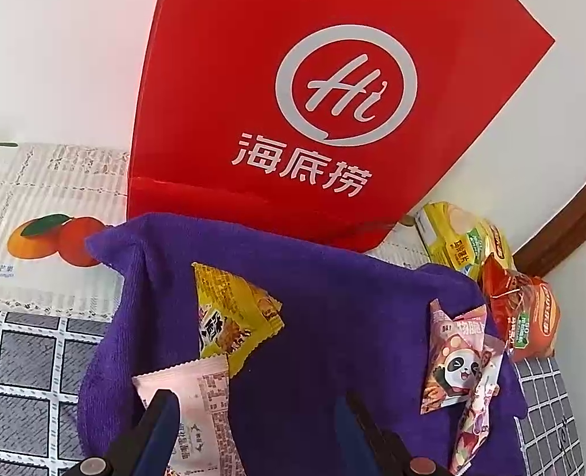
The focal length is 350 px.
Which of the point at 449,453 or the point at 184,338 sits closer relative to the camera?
the point at 184,338

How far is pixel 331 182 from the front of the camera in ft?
0.818

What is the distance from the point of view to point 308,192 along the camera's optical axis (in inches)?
10.01

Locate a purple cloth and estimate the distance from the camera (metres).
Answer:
[309,346], 0.245 metres

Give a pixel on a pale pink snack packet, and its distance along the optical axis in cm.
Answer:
(200,426), 15.6 cm

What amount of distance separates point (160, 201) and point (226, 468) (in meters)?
0.182

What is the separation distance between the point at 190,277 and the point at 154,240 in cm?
3.6

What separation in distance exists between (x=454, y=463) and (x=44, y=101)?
47.4 cm

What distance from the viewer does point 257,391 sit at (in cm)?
20.6

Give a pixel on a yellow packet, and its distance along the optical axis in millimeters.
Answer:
(232,308), 190 millimeters

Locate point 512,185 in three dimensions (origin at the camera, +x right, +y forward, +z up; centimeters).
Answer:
(33.9, 46.7, 9.7)

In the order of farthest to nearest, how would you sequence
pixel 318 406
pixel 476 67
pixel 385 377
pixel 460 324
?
pixel 460 324 → pixel 385 377 → pixel 318 406 → pixel 476 67

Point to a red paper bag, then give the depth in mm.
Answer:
(309, 82), 186 mm

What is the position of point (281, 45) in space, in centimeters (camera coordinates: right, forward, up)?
(-0.3, 16.6, 10.3)

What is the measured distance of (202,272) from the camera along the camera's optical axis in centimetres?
22.2

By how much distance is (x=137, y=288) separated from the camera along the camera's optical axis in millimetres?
186

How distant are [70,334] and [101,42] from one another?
0.233m

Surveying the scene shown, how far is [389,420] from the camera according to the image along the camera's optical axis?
0.232 metres

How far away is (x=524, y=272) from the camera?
61.0 centimetres

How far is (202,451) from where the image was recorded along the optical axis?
0.151 metres

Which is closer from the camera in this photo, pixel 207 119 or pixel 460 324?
pixel 207 119
